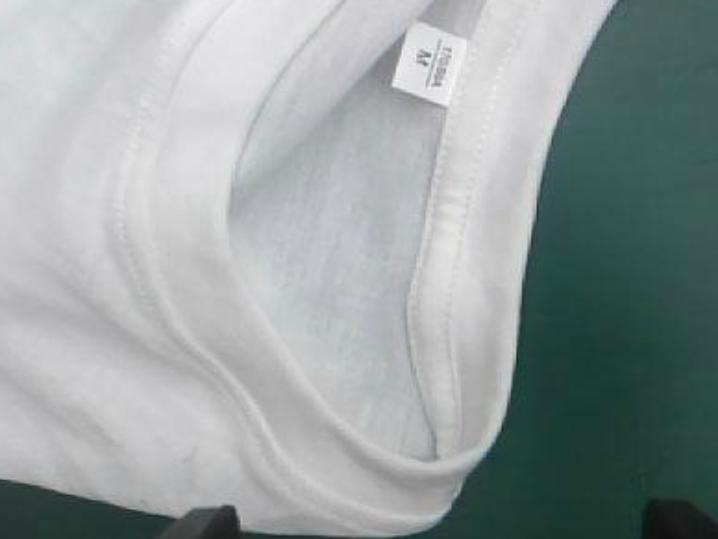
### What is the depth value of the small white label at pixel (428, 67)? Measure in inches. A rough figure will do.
8 in

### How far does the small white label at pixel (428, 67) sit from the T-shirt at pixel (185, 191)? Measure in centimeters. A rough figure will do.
6 cm

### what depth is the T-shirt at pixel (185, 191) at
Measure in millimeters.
220 mm

